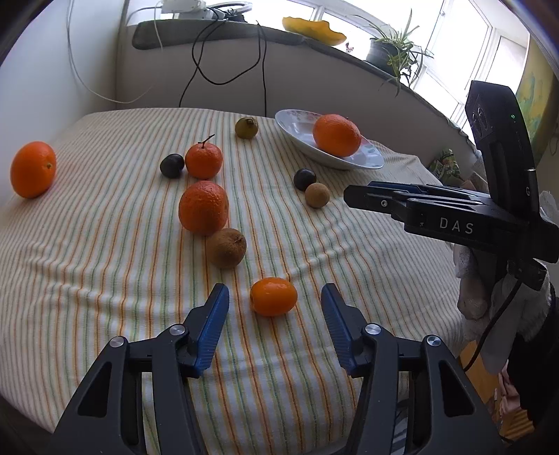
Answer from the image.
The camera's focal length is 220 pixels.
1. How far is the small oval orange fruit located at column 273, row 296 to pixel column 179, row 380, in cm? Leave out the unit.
7.3
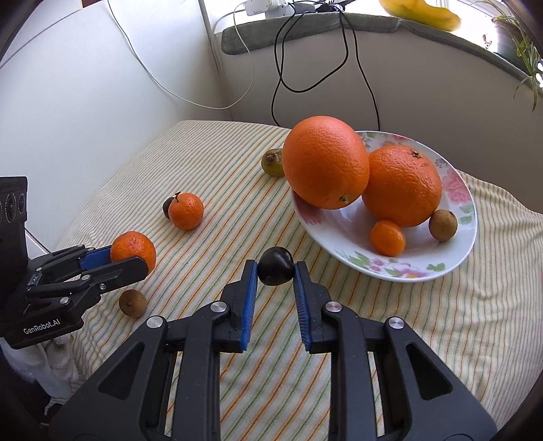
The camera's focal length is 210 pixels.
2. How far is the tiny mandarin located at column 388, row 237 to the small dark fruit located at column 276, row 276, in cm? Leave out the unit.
8.3
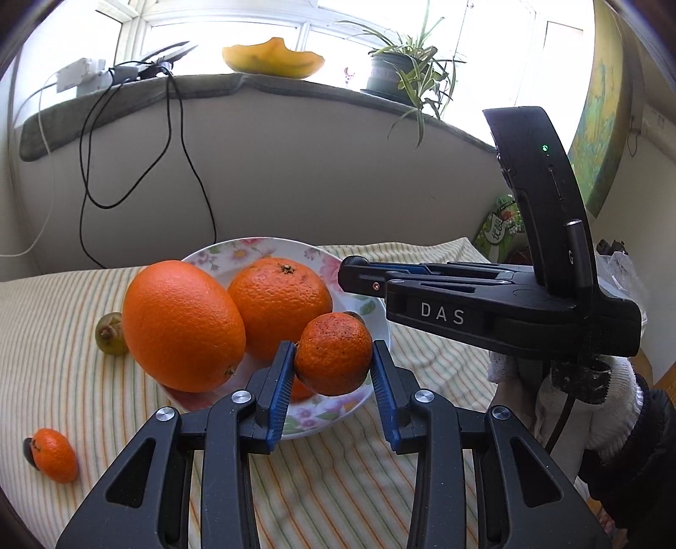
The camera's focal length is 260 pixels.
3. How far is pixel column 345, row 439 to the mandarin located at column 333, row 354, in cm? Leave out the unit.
8.6
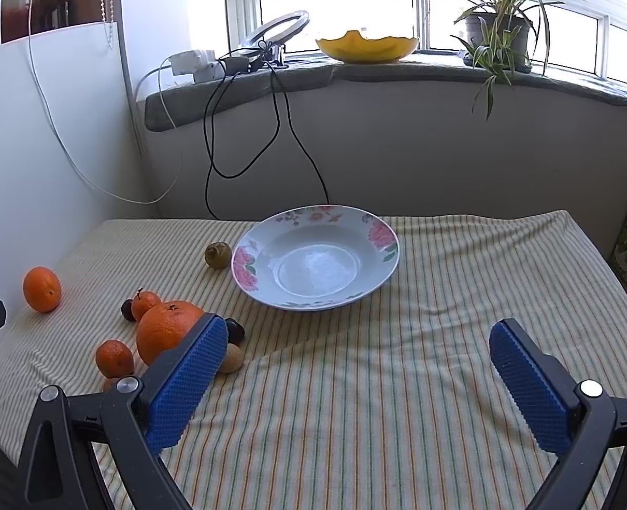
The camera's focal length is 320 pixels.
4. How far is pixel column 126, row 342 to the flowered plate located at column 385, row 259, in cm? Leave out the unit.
29.2
